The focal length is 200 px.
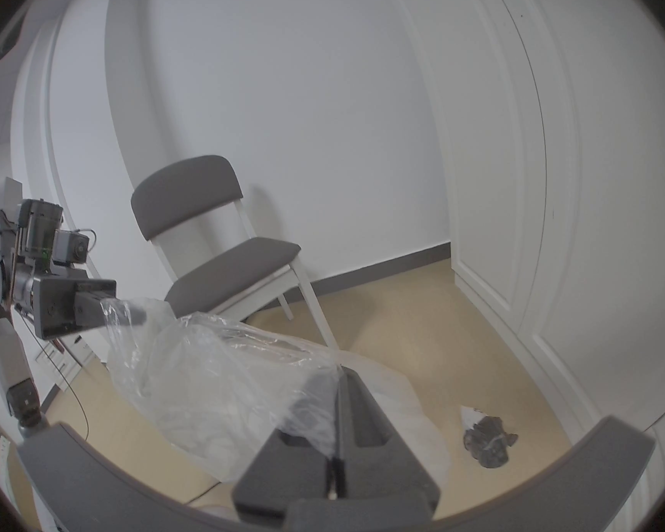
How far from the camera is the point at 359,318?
0.818 meters

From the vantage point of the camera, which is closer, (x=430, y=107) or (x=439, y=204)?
(x=430, y=107)

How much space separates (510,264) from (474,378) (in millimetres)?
325

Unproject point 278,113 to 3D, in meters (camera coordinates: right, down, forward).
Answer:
(-0.216, -0.606, 0.659)

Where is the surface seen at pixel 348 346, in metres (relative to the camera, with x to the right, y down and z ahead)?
(0.061, 0.296, 0.705)

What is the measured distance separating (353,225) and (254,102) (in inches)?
26.64

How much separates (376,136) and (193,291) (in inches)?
32.75

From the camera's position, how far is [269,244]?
553 millimetres

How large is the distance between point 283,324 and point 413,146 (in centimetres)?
99.4

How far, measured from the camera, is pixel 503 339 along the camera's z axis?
48.6 cm

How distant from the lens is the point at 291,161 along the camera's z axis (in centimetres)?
75.3

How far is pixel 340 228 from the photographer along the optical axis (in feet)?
2.921

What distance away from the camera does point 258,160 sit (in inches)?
29.31

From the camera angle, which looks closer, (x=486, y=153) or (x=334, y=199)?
(x=486, y=153)

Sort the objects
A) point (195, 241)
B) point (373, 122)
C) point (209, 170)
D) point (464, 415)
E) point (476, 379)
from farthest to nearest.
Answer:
point (195, 241) > point (373, 122) > point (209, 170) > point (476, 379) > point (464, 415)

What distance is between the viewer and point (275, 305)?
1.059m

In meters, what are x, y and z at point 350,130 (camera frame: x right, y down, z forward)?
(0.074, -0.541, 0.701)

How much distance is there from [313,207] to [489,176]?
0.657 m

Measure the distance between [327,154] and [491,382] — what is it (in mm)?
957

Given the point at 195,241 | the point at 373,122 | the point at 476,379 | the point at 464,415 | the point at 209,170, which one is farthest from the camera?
the point at 195,241

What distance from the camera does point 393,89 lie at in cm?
61.6

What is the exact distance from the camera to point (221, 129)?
670mm

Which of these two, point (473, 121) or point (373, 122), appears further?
point (373, 122)
